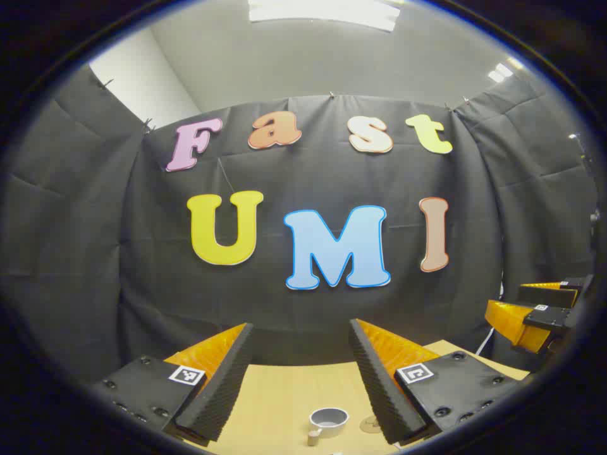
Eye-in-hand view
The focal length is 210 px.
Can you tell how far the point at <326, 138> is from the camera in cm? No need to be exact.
75cm
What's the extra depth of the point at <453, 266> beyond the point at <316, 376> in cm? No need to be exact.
25cm
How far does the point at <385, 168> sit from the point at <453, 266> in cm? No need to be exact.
56cm
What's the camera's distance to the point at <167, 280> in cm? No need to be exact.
71cm
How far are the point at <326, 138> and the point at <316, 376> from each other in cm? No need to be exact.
95cm
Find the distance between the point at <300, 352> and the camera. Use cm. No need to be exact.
66cm
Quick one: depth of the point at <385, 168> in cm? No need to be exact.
73cm
